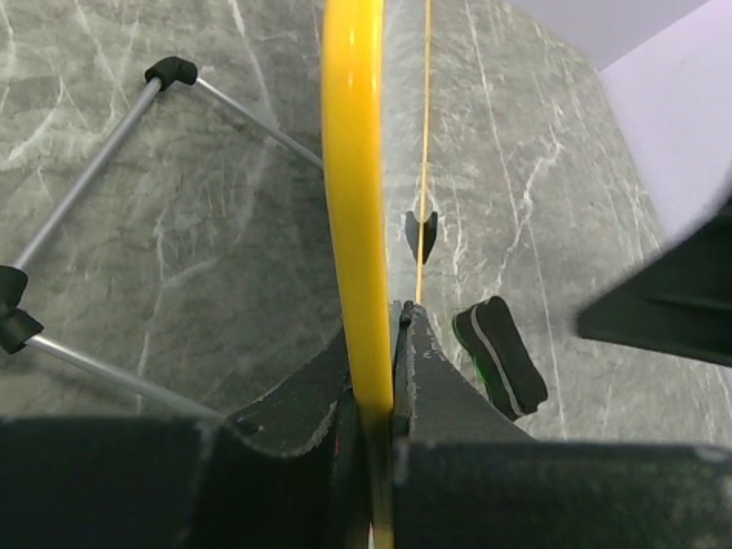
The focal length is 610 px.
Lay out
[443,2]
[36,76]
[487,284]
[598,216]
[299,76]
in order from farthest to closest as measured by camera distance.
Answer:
[598,216] → [443,2] → [487,284] → [299,76] → [36,76]

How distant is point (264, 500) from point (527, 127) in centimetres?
57.2

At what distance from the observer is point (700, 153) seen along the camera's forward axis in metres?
0.782

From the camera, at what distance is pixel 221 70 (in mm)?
311

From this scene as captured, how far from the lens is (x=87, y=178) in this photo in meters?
0.239

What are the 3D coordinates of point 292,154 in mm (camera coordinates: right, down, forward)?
(-39, -64, 324)

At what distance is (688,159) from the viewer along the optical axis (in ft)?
2.602

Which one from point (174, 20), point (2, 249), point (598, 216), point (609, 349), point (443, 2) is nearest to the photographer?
point (2, 249)

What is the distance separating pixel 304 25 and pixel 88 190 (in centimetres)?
19.9

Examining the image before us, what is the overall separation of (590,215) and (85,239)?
1.647 feet

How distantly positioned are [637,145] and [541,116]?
0.314m

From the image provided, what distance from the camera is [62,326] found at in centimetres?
21.3

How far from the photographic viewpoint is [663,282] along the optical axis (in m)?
0.258

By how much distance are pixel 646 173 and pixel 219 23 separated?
68.4cm

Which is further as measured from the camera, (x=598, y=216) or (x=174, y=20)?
(x=598, y=216)

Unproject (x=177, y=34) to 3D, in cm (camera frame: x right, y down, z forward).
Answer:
(-9.3, -11.9, 30.0)

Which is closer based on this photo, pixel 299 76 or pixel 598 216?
pixel 299 76

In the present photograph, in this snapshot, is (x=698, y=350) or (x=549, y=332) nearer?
(x=698, y=350)

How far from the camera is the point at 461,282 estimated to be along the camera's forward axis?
38.9 centimetres

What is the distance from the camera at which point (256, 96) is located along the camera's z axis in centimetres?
32.2

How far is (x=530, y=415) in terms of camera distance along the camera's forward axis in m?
0.387

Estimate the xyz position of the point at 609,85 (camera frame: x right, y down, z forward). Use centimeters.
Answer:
(36.8, -28.5, 87.1)

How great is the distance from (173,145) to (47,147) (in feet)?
0.176
